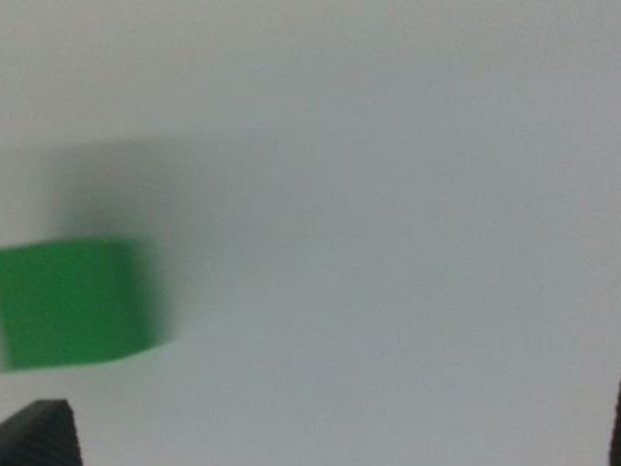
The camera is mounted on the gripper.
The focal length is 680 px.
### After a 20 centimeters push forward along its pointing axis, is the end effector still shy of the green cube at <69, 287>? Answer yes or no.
no

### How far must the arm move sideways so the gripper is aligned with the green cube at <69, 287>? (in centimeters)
10 left

